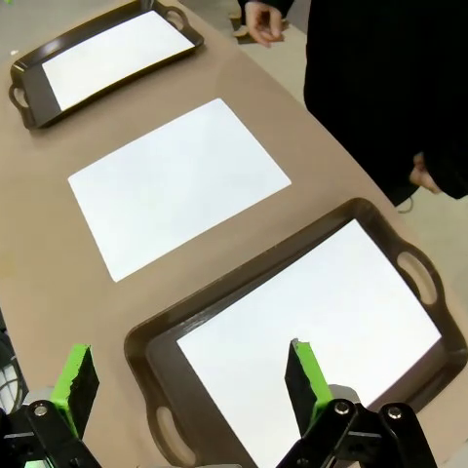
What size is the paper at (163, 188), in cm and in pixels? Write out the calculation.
Real span ≈ 29.3 cm
Edge pixels: (91, 230), (254, 138)
Span in pixels = √((254 - 91)² + (230 - 138)²) = 187 px
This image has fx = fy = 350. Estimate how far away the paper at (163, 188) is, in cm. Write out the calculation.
Distance = focal length × real span / span in pixels = 350 × 29.3 / 187 = 54.8 cm
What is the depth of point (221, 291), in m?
0.443
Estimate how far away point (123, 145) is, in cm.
57.2
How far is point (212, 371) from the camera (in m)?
0.414
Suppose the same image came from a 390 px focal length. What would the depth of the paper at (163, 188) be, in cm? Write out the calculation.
Distance = focal length × real span / span in pixels = 390 × 29.3 / 187 = 61.1 cm
